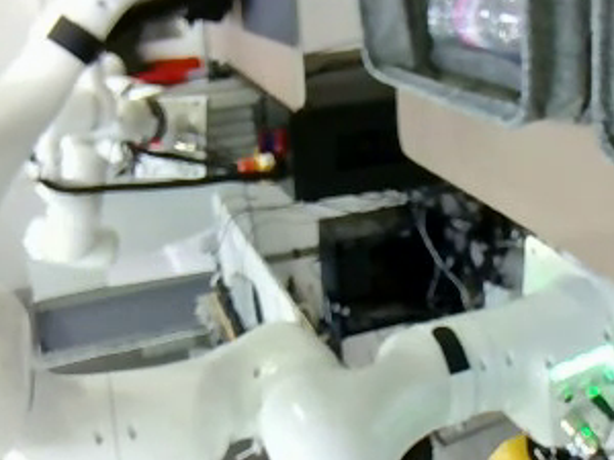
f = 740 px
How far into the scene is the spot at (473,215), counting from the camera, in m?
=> approximately 2.7 m
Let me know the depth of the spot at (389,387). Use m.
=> approximately 0.7 m
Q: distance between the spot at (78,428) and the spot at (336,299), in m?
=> approximately 2.4 m
